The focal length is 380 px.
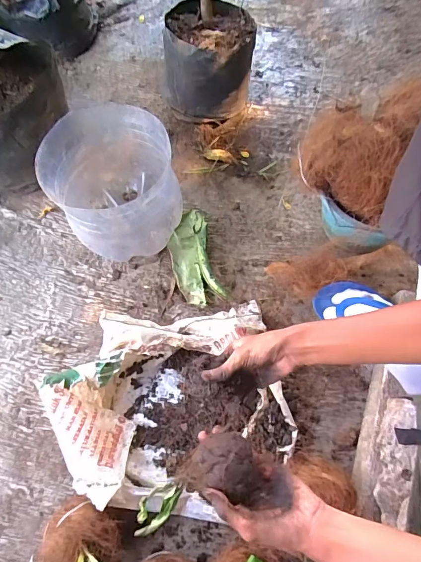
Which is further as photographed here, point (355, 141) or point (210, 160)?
point (210, 160)

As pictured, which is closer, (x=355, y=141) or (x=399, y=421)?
(x=399, y=421)

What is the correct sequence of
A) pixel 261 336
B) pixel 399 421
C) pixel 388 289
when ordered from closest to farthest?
pixel 261 336 < pixel 399 421 < pixel 388 289

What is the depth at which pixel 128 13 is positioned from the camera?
1.162m

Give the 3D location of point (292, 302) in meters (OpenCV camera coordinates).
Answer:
(0.174, 0.046, 0.795)

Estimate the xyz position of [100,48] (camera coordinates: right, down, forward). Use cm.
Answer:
(-32.1, -67.5, 109.7)

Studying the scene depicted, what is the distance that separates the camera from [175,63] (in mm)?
794

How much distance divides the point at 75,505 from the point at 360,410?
0.523m

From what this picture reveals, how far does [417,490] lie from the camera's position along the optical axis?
0.519m

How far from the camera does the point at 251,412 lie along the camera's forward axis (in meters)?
0.696

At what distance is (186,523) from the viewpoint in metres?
0.652

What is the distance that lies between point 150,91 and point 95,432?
2.972 feet

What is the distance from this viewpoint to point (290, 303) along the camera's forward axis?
0.795 m

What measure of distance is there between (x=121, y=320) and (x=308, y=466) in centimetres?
41.4

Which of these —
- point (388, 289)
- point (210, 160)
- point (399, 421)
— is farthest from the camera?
point (210, 160)

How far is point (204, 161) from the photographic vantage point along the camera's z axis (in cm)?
96.5

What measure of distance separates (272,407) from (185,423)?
167 mm

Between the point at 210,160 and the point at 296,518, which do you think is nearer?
the point at 296,518

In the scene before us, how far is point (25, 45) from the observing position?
0.755 metres

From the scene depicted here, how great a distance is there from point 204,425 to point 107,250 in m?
0.394

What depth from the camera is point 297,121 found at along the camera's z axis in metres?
0.997

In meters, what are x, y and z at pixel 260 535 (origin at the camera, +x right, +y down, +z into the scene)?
(0.053, 0.269, 0.398)

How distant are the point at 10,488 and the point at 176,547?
12.51 inches
